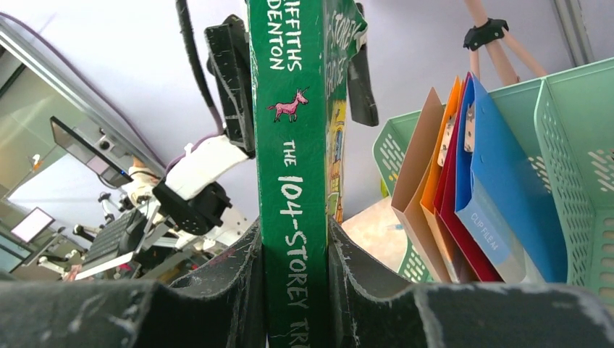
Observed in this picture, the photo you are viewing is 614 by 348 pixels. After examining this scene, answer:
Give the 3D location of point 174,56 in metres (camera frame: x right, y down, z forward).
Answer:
(-0.317, -0.285, 0.741)

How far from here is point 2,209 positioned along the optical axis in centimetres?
292.5

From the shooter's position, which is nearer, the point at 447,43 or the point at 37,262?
the point at 447,43

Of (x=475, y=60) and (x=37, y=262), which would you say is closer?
(x=475, y=60)

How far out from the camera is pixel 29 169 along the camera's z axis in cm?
306.7

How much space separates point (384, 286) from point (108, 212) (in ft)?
13.059

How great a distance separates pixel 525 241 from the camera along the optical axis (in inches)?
13.70

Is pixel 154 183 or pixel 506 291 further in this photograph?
pixel 154 183

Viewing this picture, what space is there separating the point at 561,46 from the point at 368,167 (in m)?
0.531

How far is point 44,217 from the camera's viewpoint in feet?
10.068

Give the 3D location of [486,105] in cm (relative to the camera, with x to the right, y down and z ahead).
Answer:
(23.4, -9.2, 40.4)

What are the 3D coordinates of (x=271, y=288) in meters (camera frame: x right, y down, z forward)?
(-0.012, 0.036, 0.101)

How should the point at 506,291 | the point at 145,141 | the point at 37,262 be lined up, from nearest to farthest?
1. the point at 506,291
2. the point at 145,141
3. the point at 37,262

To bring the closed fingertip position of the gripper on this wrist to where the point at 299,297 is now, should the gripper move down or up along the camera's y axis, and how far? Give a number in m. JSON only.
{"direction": "down", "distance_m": 0.019}

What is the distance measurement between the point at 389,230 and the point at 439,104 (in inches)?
15.03

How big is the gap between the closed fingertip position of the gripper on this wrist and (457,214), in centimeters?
18.5

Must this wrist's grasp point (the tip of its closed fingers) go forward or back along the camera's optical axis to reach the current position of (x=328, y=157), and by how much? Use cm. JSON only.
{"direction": "back", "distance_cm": 5.0}

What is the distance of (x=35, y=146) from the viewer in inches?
122.03

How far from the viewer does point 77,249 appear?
2.981 m

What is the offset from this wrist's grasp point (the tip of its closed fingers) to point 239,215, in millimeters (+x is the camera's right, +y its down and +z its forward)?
(-127, 56, 457)

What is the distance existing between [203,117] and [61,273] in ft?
9.341

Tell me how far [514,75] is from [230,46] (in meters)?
0.519

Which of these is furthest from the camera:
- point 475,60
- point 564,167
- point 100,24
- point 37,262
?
point 37,262

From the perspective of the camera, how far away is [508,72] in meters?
0.542

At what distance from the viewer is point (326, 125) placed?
0.094 m

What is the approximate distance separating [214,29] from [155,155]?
0.714 metres

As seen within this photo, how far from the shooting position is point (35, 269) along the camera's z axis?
268.3 cm
